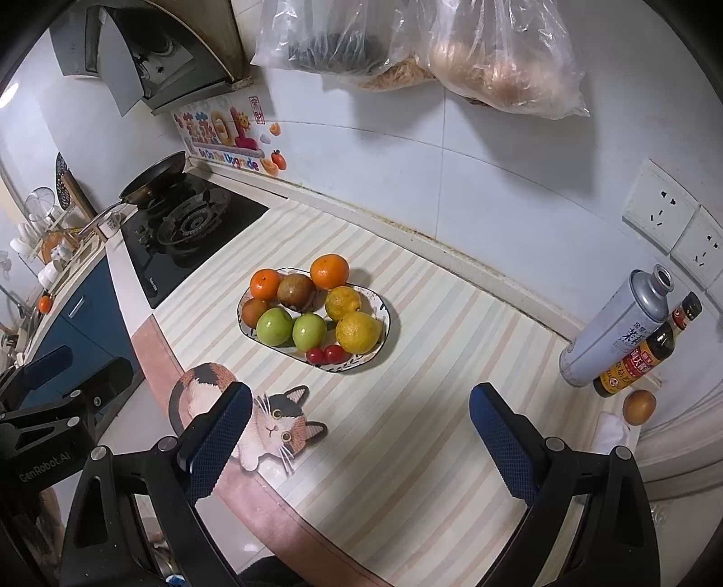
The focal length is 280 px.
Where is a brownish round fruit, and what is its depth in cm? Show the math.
Location: (252, 310)
Edges: (244, 323), (261, 299)
Apparent size = sqrt((261 - 244)^2 + (323 - 299)^2) = 29 px
Real size: about 4.8 cm
Depth = focal length * real size / apparent size = 280 * 4.8 / 29 = 46.3 cm
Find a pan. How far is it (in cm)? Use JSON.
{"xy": [149, 186], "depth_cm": 68.9}
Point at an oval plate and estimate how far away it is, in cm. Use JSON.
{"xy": [373, 304], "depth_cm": 45.8}
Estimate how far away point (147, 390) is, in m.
1.246
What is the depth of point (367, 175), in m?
0.485
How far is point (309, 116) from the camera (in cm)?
44.3
